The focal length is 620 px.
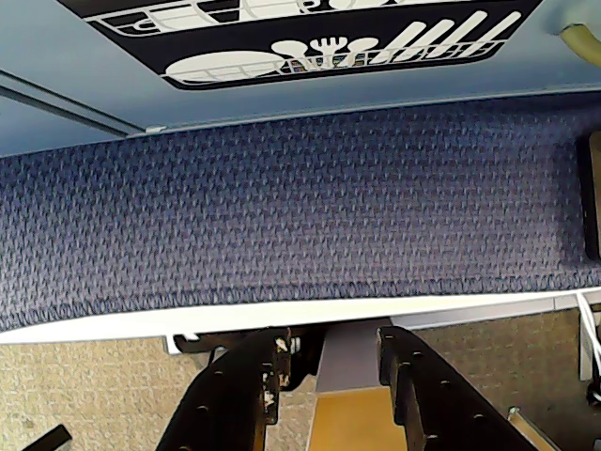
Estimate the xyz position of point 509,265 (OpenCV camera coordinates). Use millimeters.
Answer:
(117, 27, 379)

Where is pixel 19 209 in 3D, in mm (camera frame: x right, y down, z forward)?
(-196, -8, 385)

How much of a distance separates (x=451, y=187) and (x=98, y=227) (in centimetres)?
22.2

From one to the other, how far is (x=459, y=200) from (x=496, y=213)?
2.4 cm

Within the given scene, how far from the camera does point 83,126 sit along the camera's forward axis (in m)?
0.336

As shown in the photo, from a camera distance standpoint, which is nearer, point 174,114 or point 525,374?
point 174,114

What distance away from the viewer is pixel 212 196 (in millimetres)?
379

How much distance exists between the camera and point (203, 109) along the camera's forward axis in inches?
13.38

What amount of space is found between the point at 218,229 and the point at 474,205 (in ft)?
0.520

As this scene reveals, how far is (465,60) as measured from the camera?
0.960 feet

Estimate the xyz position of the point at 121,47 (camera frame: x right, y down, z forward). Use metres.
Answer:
(-0.079, -0.069, 0.237)

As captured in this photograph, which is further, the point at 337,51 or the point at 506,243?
the point at 506,243

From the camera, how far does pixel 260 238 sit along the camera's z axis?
0.381 metres

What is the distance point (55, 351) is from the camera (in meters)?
0.703

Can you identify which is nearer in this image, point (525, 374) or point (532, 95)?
point (532, 95)

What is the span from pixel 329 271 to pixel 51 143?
18.8 cm

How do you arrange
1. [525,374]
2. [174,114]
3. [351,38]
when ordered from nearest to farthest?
[351,38]
[174,114]
[525,374]

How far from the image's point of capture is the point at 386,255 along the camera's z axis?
37.9 cm

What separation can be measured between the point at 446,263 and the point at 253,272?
0.120 m

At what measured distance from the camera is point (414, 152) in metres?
0.372

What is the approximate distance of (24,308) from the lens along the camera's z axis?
39.5 centimetres

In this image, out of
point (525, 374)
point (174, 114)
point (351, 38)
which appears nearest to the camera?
point (351, 38)

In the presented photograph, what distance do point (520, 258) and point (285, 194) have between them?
0.151 m
